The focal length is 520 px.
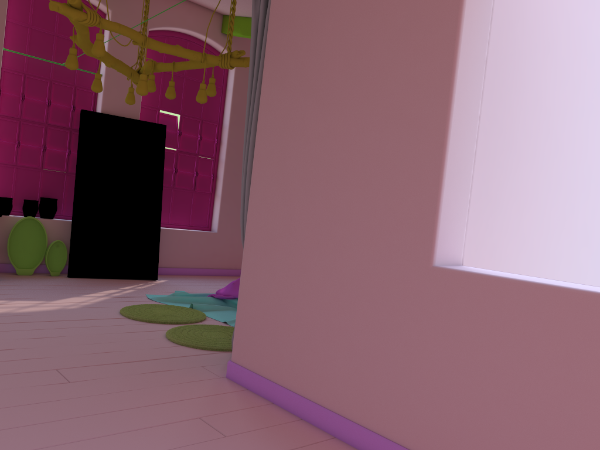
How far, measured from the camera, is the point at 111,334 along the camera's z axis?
407 centimetres

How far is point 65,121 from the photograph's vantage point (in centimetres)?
698

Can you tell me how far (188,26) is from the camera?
7792mm

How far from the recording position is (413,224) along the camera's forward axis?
2.35 m

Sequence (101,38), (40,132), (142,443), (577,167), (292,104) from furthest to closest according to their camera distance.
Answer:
(40,132) > (101,38) > (577,167) > (292,104) > (142,443)

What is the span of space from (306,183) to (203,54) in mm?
2304

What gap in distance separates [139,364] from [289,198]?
1.51 m

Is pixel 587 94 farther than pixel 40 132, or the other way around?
pixel 40 132

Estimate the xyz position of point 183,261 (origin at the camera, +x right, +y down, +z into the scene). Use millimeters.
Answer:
(-1813, 468, 8098)

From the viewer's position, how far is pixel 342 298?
2.65 metres

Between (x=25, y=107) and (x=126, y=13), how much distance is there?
1.89 metres

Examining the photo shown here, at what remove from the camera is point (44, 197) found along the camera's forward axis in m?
6.90

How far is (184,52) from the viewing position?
14.8ft

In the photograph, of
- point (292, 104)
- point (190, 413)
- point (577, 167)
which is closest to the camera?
point (190, 413)

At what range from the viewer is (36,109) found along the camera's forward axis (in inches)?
265

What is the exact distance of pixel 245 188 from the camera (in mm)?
3444

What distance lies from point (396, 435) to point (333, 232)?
3.36ft

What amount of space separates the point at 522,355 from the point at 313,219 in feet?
4.26

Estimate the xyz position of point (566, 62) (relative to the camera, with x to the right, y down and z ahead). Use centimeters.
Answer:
(160, -101, 312)

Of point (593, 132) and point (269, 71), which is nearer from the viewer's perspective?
point (269, 71)

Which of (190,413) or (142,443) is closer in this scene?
(142,443)

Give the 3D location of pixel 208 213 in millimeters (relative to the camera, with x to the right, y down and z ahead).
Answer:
(-1501, -287, 8560)

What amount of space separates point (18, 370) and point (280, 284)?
1.61 meters
